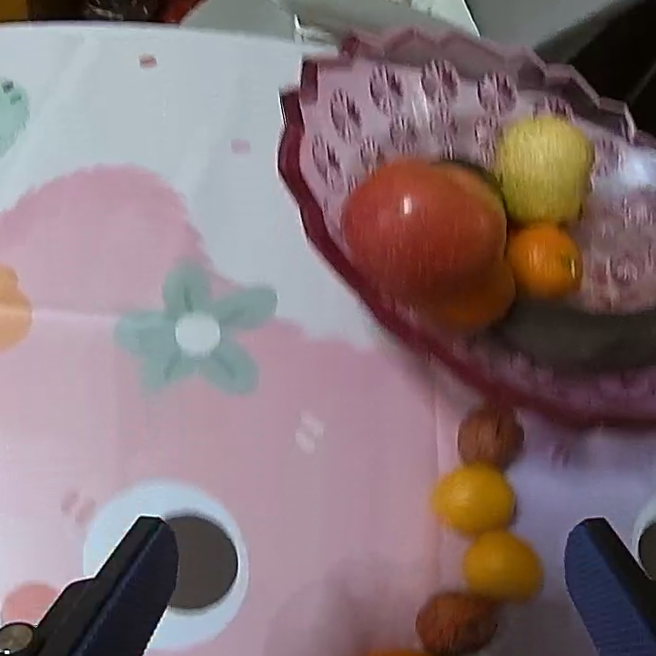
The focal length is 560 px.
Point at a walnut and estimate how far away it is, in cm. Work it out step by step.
Position in the image: (489, 436)
Edge pixels: (458, 431), (522, 442)
Span in the image = sqrt((522 - 458)^2 + (442 - 431)^2) = 65 px
Physical span: about 3.0 cm
Depth = focal length * physical span / span in the image = 560 * 3.0 / 65 = 25.8 cm
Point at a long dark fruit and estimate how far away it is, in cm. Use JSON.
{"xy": [597, 328], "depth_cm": 25.2}
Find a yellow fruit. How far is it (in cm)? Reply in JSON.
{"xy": [543, 167], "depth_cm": 28.3}
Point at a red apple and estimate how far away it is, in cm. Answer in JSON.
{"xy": [422, 234], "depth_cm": 19.7}
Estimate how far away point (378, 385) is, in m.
0.268
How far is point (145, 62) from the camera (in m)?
0.325
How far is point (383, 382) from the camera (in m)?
0.269
